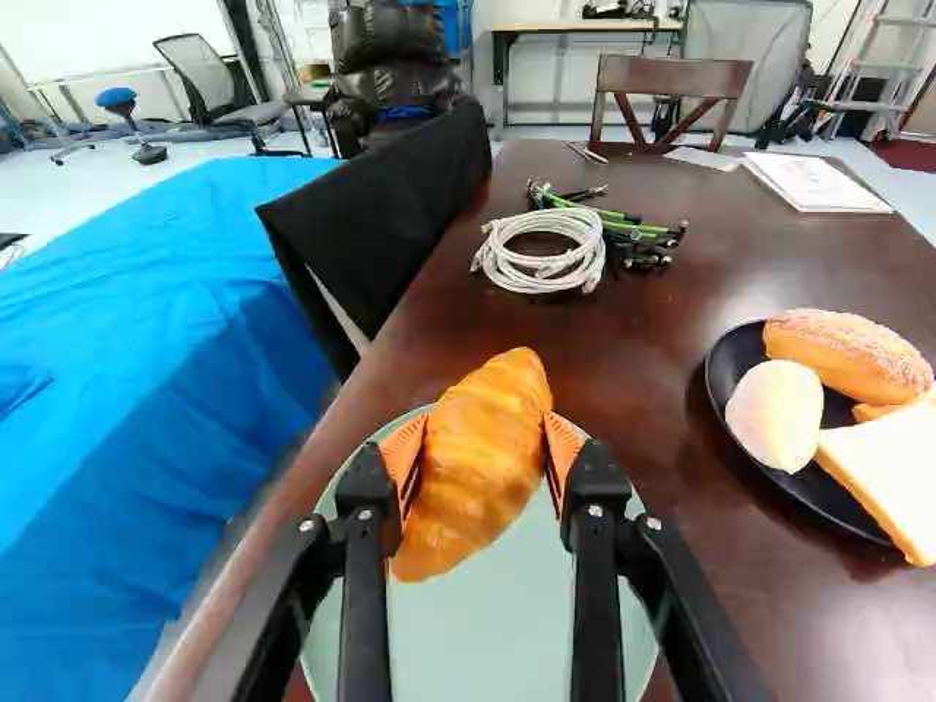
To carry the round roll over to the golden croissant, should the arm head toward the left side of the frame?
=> yes
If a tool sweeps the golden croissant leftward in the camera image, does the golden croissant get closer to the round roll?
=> no
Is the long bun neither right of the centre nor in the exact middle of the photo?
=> no
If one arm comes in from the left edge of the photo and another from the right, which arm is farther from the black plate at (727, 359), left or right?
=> left
